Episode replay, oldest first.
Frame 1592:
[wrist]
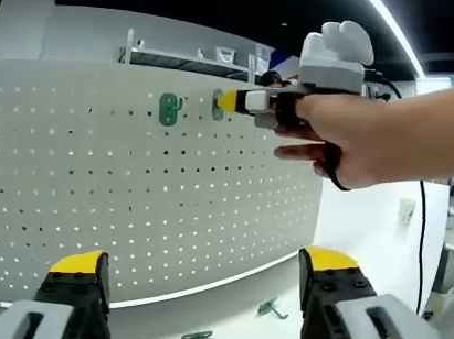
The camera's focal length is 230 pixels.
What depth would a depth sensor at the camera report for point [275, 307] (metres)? 0.351 m, roughly.
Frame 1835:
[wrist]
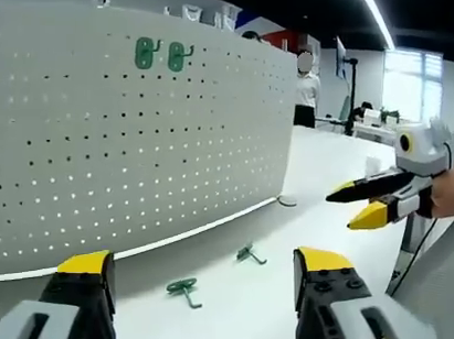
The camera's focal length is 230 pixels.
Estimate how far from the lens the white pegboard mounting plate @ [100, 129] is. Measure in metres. Close to 0.262 m.
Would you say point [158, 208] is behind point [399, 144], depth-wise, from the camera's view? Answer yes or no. Yes.
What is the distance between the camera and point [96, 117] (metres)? Around 0.254 m.
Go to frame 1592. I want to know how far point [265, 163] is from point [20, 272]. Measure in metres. 0.447 m or so.
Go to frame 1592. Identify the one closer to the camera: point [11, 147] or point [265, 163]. Looks like point [11, 147].
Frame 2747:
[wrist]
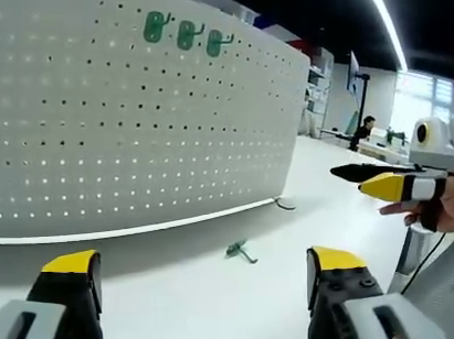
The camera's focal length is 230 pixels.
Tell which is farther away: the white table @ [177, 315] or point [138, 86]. Point [138, 86], it's more distant.
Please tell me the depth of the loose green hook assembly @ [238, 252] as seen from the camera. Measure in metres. I'd say 0.369 m.
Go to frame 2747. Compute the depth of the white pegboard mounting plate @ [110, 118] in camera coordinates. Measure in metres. Depth: 0.266 m.
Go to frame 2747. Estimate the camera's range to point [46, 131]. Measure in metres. 0.215 m, roughly.
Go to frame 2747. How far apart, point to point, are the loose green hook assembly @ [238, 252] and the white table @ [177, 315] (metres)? Approximately 0.163 m.
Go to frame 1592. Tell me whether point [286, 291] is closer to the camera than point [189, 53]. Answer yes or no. Yes.
